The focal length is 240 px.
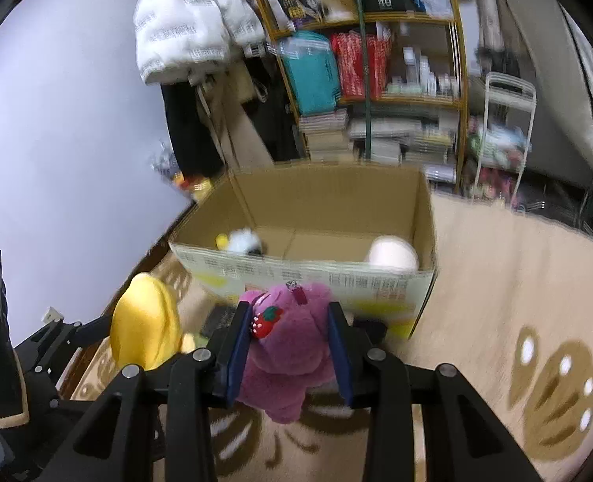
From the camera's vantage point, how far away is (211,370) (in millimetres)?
69

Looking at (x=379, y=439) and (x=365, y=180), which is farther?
(x=365, y=180)

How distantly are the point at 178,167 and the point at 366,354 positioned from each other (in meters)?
1.092

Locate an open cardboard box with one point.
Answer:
(309, 276)

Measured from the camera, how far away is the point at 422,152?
85.8cm

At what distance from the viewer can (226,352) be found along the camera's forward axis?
0.078 m

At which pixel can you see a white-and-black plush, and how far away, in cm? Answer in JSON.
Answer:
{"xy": [244, 240], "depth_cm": 29.6}

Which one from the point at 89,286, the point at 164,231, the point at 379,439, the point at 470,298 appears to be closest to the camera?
the point at 379,439

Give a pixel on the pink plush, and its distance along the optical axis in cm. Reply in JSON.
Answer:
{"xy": [290, 351], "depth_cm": 10.5}

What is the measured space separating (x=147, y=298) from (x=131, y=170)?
105.0cm

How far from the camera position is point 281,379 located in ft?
0.389

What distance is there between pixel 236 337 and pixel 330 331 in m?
0.043

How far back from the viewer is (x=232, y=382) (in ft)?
0.223

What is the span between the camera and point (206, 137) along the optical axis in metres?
0.885

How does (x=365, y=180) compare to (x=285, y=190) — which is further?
(x=285, y=190)

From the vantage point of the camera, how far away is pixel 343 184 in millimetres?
277

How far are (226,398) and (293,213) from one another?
11.36 inches

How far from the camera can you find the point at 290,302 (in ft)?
0.371

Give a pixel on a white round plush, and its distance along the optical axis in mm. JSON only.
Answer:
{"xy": [392, 255], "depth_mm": 190}

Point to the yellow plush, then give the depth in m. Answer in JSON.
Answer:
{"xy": [143, 327], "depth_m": 0.132}

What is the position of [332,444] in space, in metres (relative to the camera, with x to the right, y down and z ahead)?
(0.034, 0.184, 0.162)

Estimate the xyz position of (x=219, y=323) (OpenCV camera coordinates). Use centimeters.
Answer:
(-8.5, 9.2, 25.0)
